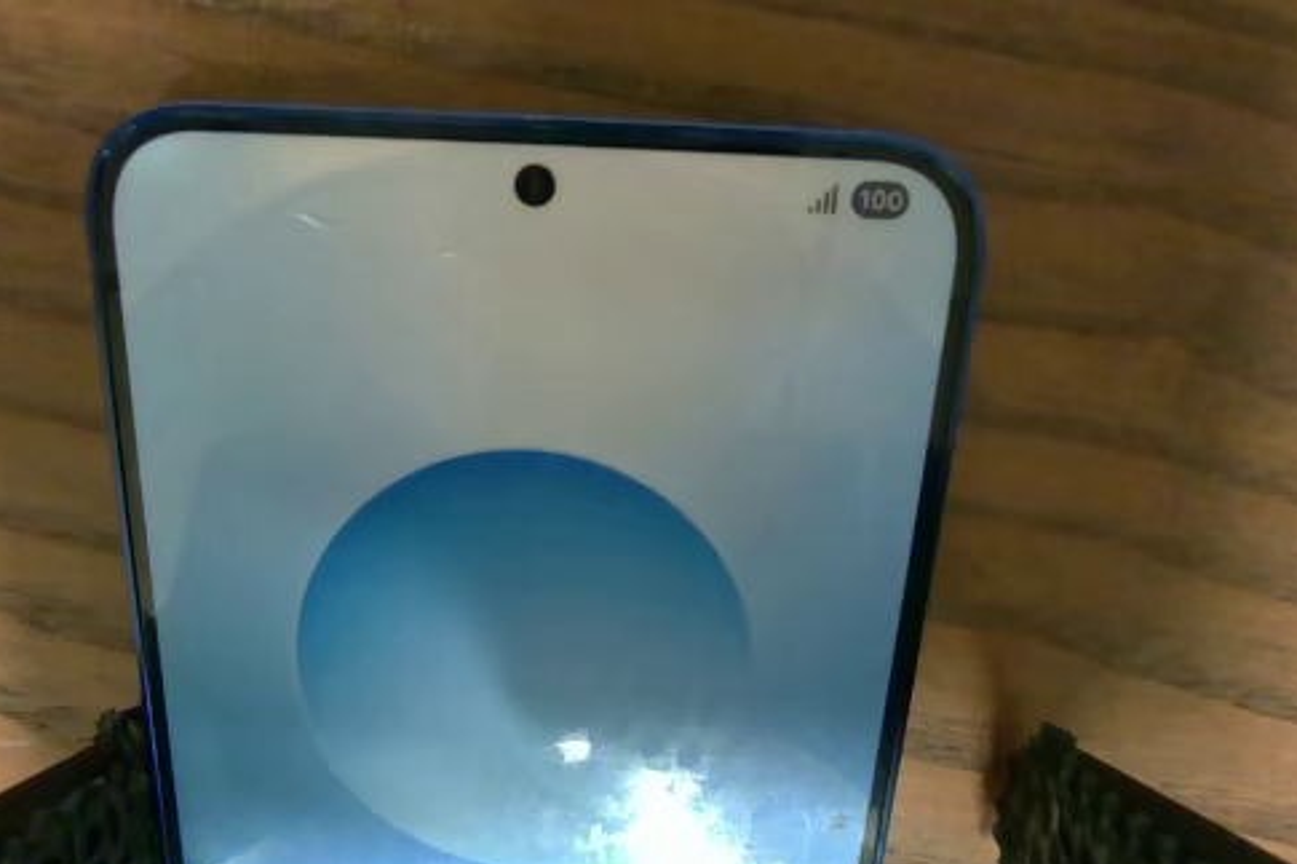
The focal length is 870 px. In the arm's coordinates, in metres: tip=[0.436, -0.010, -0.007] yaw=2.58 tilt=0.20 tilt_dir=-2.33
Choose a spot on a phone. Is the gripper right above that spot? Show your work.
Phone: pixel (536, 359)
Spot straight below the gripper: (584, 790)
Error right in the picture ≈ -0.004 m
Error up in the picture ≈ 0.048 m
Picture right, in the arm's axes = (cos(yaw), sin(yaw)) = (cos(2.58), sin(2.58)) = (-0.846, 0.533)
Picture up, in the arm's axes = (-sin(yaw), cos(yaw)) = (-0.533, -0.846)
Move = error right × picture right + error up × picture up = -0.004 × (-0.846, 0.533) + 0.048 × (-0.533, -0.846) = (-0.022, -0.043) m
Goal = tip + move = (0.436, -0.010) + (-0.022, -0.043) = (0.414, -0.053) m
Length of the move = √((-0.022)² + (-0.043)²) = 0.048 m
Lined up (within 0.02 m)? 0.048 ≥ 0.02, so no
